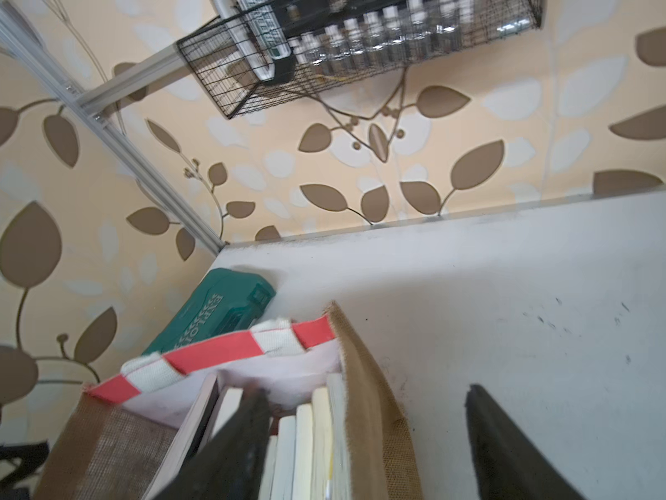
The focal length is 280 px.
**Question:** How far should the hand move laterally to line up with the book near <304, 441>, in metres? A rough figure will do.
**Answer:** My estimate is 0.05 m to the left.

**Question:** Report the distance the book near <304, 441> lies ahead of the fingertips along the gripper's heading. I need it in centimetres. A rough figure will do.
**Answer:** 7 cm in the pointing direction.

